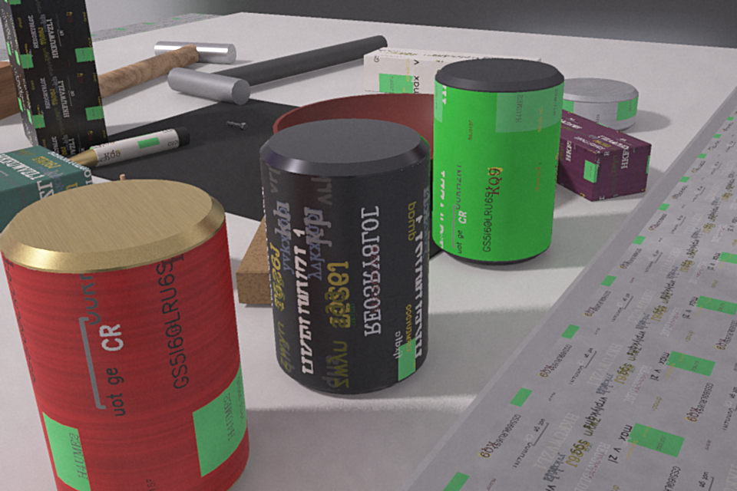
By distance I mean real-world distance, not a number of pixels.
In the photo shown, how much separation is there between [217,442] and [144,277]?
0.245 ft

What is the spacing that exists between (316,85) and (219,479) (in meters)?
0.692

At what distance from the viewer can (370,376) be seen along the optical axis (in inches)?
13.65

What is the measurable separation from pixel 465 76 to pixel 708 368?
1370 millimetres

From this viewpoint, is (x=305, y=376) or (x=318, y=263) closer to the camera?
(x=318, y=263)

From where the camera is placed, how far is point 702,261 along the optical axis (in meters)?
2.051

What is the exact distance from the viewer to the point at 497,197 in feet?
1.458

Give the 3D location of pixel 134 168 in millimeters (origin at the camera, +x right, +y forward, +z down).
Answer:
(-194, 649, -64)

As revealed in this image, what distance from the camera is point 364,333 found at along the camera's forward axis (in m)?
0.337

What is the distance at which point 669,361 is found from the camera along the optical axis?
5.327 ft

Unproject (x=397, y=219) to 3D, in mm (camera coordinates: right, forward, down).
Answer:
(12, 322, -11)

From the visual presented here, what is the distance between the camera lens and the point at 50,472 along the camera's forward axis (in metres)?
0.311

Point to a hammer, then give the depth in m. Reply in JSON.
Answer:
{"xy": [165, 64], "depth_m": 0.974}

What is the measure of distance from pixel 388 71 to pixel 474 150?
455 mm

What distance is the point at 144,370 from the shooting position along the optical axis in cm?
25.2

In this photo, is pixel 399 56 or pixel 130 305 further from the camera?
pixel 399 56

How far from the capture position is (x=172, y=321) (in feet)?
0.824

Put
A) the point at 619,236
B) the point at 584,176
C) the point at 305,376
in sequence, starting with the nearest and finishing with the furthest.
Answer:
the point at 305,376 < the point at 619,236 < the point at 584,176
